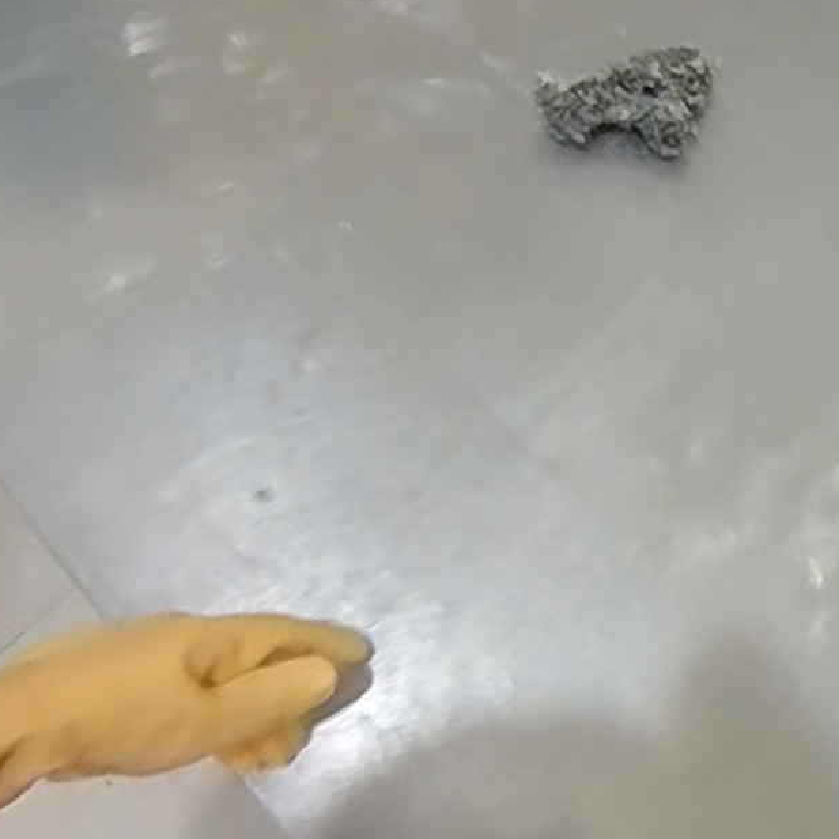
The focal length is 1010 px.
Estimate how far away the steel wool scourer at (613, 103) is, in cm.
73.4
